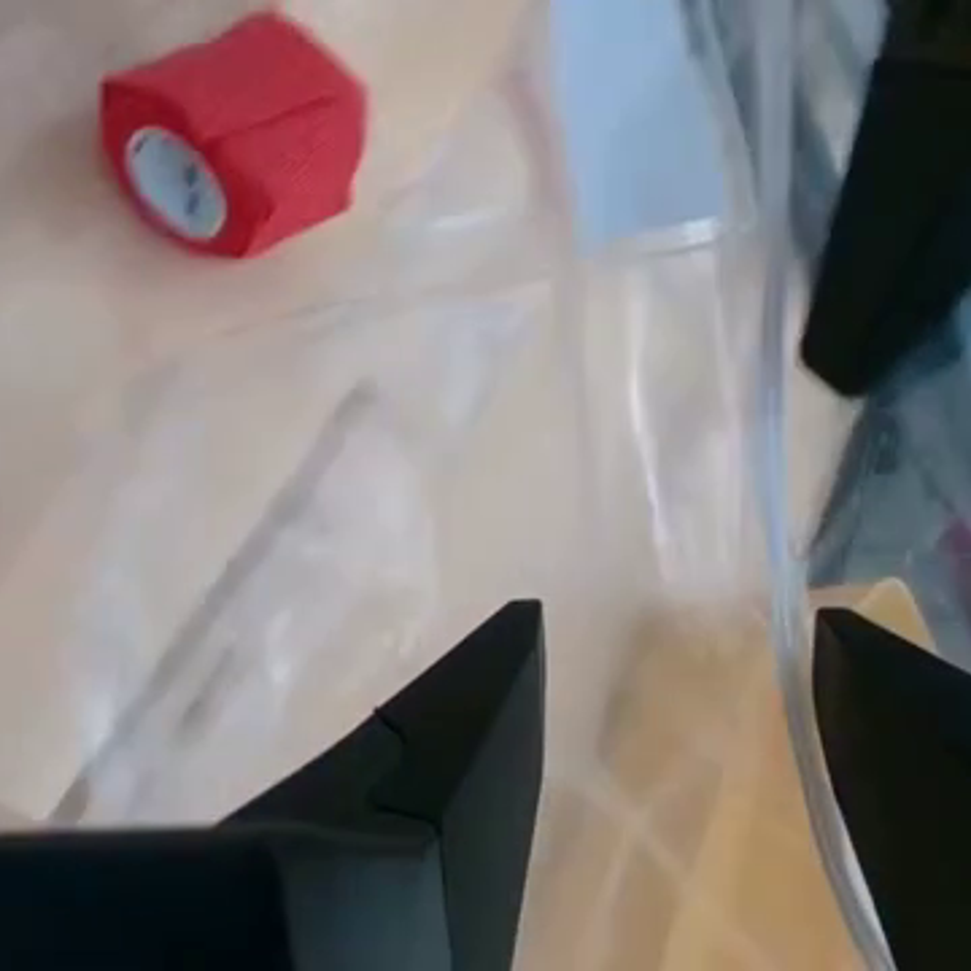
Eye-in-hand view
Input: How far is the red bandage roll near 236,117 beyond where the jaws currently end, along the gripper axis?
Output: Roughly 139 mm ahead of the tips.
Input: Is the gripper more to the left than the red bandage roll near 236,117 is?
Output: no
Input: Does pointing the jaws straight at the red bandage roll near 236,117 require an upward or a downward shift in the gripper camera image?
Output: Looks like up.
